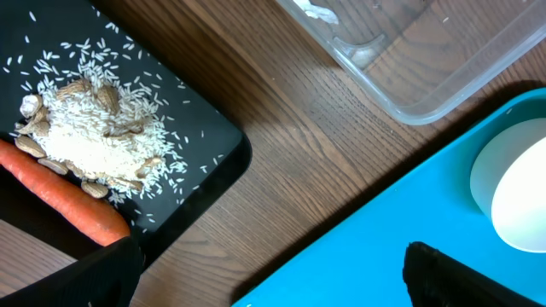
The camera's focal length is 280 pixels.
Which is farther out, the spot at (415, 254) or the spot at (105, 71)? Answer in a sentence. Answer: In terms of distance to the camera, between the spot at (415, 254) and the spot at (105, 71) the larger belongs to the spot at (105, 71).
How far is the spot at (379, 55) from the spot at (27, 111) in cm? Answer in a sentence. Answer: distance from the spot at (379, 55) to the spot at (27, 111) is roughly 28.4 centimetres
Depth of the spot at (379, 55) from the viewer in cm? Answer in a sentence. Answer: The spot at (379, 55) has a depth from the camera of 21.8 centimetres.
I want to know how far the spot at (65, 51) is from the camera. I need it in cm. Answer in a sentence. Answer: Judging by eye, the spot at (65, 51) is 20.7 centimetres from the camera.
